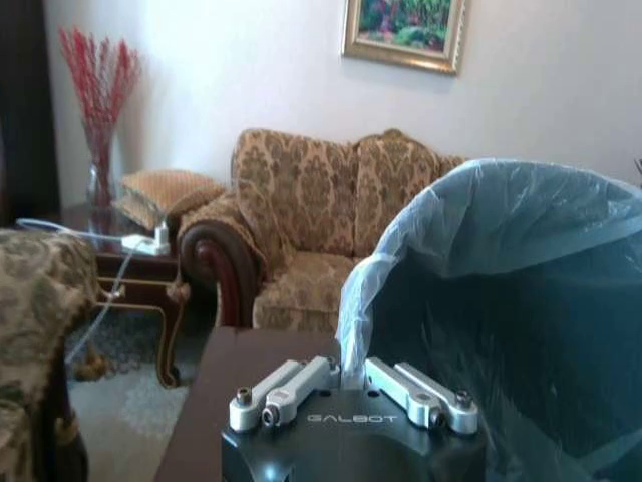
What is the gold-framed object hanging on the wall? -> It is a colorful painting or picture.
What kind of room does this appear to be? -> A living room
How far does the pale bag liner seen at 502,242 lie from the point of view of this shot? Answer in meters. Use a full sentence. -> From where the picture was taken, the pale bag liner seen at 502,242 is about 0.29 m away.
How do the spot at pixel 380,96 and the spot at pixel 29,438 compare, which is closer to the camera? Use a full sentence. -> Of the spot at pixel 380,96 and the spot at pixel 29,438, the camera is closer to the spot at pixel 29,438.
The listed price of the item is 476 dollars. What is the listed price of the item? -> The listed price is 476 dollars.
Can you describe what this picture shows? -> A robot gripper holds the edge of a translucent plastic bag lining a dark bin, with a patterned sofa, a side table and a framed picture in the background.
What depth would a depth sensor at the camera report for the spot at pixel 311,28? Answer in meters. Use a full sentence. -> The spot at pixel 311,28 lies at roughly 2.16 m from the camera.
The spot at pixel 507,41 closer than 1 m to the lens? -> Nope
